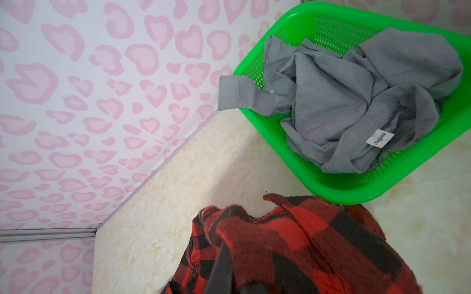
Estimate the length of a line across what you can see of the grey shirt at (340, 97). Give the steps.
Physical size ≈ 20.2 cm
Opposite edges: (338, 55), (345, 173)
Apparent size = √((345 − 338)² + (173 − 55)²) = 118 px
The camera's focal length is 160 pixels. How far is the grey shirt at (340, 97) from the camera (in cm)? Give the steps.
Depth = focal length × physical size / apparent size = 160 × 20.2 / 118 = 27.4 cm
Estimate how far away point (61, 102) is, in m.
0.40
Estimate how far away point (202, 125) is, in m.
0.60
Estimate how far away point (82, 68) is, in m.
0.37
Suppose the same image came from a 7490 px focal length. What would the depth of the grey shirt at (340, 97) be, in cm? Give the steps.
Depth = focal length × physical size / apparent size = 7490 × 20.2 / 118 = 1282.2 cm
